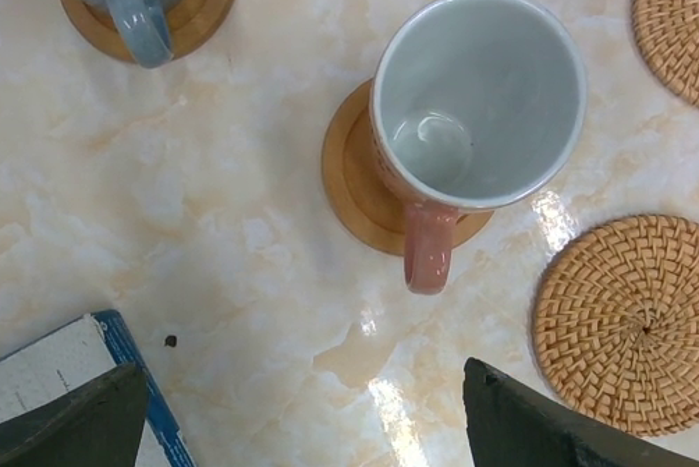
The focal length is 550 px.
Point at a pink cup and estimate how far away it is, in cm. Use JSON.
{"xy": [478, 106], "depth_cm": 22.9}
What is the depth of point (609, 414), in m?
0.265
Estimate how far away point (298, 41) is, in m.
0.266
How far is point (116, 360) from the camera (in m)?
0.248
